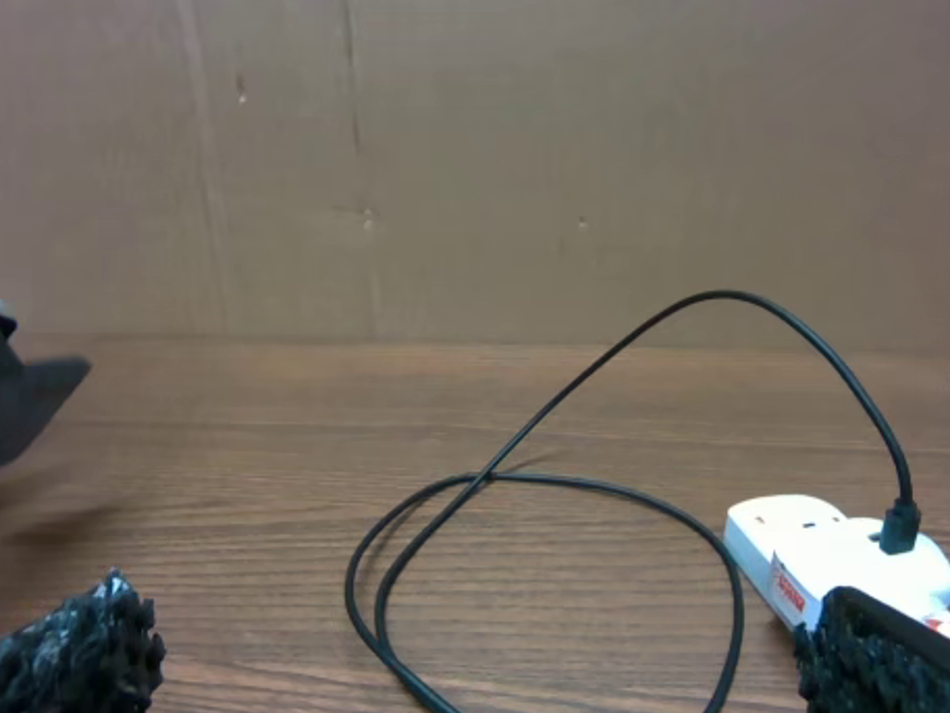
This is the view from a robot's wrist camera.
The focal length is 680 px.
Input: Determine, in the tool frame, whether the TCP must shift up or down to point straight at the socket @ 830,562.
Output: down
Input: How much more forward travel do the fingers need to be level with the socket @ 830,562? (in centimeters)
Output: 15.7
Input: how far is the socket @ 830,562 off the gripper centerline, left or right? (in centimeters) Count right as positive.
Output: 14.4
